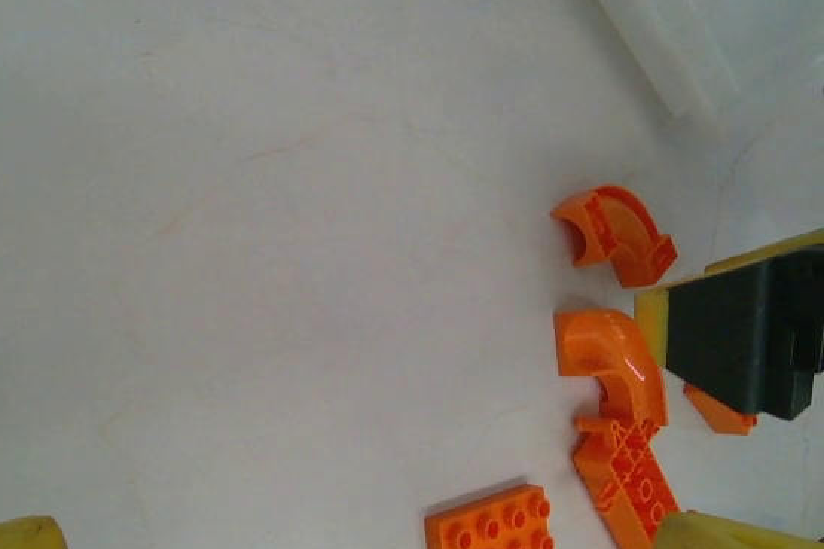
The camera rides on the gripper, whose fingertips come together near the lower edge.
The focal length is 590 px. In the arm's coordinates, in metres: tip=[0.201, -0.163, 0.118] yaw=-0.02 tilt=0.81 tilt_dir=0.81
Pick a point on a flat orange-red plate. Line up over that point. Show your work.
Flat orange-red plate: pixel (490, 537)
Going straight down, the gripper lands at: (161, 475)
Gap right in the picture: about 0.128 m
Gap up in the picture: about -0.034 m
Picture right, in the arm's axes = (cos(yaw), sin(yaw)) = (cos(-0.02), sin(-0.02)) = (1.000, -0.020)
Picture up, in the arm's axes = (-sin(yaw), cos(yaw)) = (0.020, 1.000)
Move = gap right * picture right + gap up * picture up = 0.128 * (1.000, -0.020) + (-0.034) * (0.020, 1.000) = (0.127, -0.037) m
New position = tip + move = (0.201, -0.163) + (0.127, -0.037) = (0.328, -0.200) m
Length of the move = sqrt(0.127^2 + (-0.037)^2) = 0.132 m
Lined up to begin with (within 0.02 m)? 0.132 >= 0.02, so no
